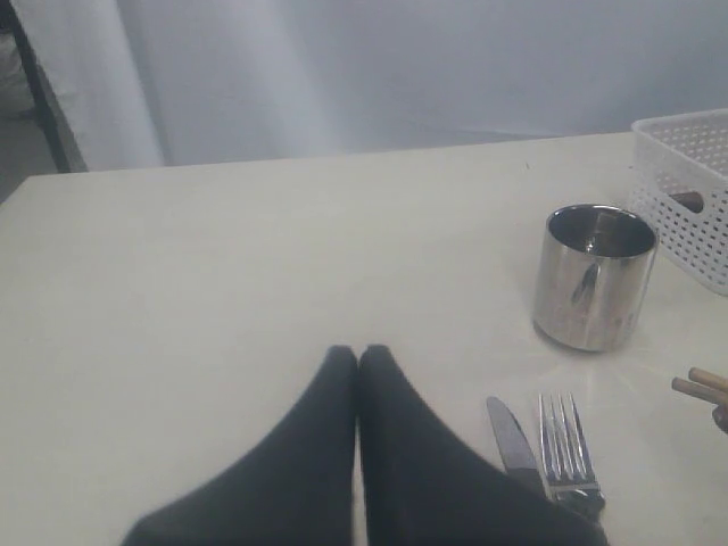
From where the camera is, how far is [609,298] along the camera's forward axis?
1.160 ft

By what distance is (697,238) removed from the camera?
427 millimetres

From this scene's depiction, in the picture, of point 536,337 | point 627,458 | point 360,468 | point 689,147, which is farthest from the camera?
point 689,147

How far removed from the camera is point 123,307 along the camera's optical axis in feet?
1.489

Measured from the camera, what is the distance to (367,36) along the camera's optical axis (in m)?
0.712

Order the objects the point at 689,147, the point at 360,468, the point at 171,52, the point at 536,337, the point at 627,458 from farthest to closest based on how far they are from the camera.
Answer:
the point at 171,52, the point at 689,147, the point at 536,337, the point at 627,458, the point at 360,468

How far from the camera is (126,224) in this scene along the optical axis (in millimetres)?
568

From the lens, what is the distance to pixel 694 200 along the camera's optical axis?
42.2cm

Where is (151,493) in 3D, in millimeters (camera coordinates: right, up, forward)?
(-117, -137, 315)

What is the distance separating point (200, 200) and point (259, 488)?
1.870ft

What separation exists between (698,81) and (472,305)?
0.542 m

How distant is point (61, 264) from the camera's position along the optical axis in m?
0.513

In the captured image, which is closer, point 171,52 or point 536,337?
point 536,337

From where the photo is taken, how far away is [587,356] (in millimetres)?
380

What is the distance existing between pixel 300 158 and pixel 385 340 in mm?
399

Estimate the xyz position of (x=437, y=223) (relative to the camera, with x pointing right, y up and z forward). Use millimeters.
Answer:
(73, 23, 538)

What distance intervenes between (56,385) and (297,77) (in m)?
0.488

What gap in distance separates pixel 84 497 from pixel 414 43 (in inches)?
23.90

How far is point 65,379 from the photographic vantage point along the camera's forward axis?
392mm

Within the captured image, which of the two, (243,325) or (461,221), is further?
(461,221)

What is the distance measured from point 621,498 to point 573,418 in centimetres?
5.1

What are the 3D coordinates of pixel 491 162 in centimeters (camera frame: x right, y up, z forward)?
(15.2, 10.0, 65.4)

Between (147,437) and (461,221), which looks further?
(461,221)
